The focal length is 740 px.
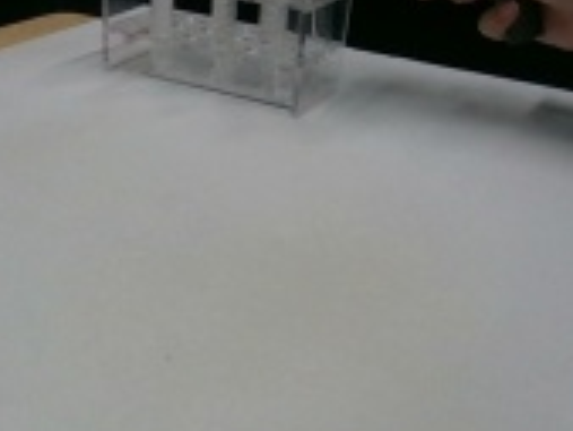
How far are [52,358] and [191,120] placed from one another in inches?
9.68

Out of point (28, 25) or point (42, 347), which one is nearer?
point (42, 347)

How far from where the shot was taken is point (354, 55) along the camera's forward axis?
0.637 m

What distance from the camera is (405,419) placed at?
0.808 ft

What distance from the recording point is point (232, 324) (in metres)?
0.283

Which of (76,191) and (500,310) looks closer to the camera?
(500,310)

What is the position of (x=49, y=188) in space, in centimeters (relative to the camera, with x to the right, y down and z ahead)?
(-12.1, -1.4, 36.8)

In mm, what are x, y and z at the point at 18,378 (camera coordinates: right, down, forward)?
(-91, 55, 240)

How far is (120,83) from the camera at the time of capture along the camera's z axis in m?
0.519

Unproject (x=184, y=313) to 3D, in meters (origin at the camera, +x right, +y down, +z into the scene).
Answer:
(-0.040, 0.039, 0.285)

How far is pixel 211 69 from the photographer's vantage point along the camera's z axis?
0.531 m

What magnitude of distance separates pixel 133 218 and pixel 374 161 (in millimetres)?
157

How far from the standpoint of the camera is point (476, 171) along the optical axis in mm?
442

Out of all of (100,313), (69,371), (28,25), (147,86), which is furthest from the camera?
(28,25)

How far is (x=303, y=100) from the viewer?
0.501 metres

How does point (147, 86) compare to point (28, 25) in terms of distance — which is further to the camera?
point (28, 25)

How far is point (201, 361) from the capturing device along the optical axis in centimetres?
26.1

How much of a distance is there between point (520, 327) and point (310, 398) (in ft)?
0.339

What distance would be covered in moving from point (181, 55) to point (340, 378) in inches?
13.36

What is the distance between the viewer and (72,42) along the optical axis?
597mm

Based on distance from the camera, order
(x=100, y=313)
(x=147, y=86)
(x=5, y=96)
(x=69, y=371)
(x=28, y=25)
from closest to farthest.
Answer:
(x=69, y=371) → (x=100, y=313) → (x=5, y=96) → (x=147, y=86) → (x=28, y=25)

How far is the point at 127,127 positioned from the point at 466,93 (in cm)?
26.5

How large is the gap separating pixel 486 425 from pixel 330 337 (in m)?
0.065
